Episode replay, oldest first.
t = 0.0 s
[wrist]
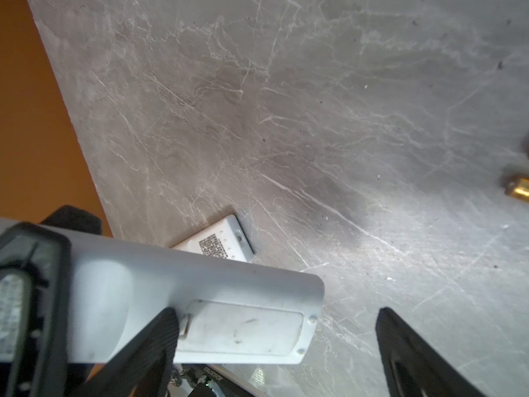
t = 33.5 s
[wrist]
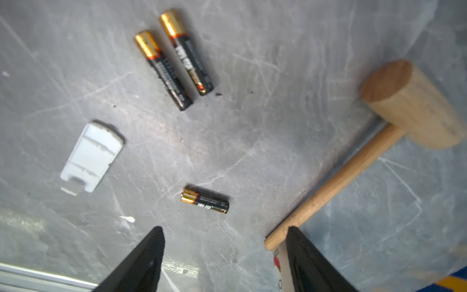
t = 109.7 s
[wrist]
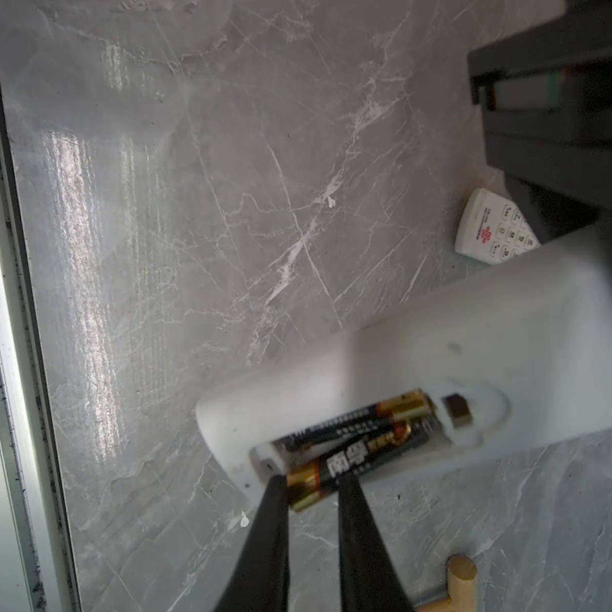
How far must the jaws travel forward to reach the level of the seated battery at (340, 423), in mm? 6mm
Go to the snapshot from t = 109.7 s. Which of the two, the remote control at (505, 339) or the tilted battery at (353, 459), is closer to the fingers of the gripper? The tilted battery
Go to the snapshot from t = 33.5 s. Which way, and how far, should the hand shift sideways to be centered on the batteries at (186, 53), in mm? Left 21mm
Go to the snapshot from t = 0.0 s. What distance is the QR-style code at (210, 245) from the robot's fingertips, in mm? 162mm
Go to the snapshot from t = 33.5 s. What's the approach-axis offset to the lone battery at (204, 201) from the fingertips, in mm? 45mm
